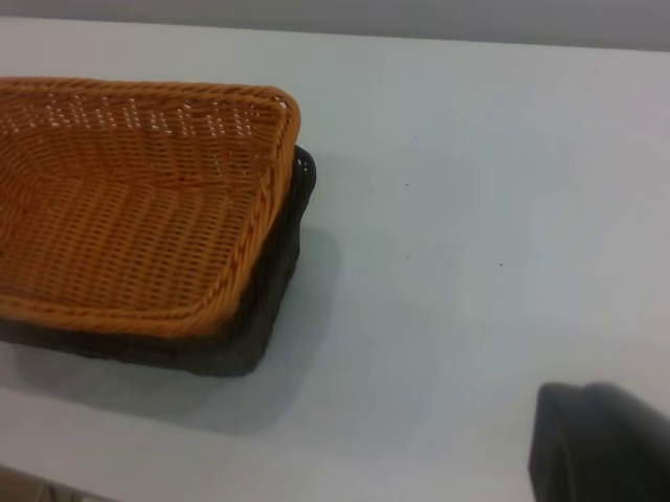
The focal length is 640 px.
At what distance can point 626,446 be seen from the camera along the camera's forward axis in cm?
9.9

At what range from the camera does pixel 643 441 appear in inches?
4.00

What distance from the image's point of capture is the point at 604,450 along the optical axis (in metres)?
0.097

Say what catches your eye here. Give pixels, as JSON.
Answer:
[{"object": "stacked brown basket", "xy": [125, 209]}]

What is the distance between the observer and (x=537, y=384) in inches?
15.65

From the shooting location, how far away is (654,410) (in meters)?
0.380
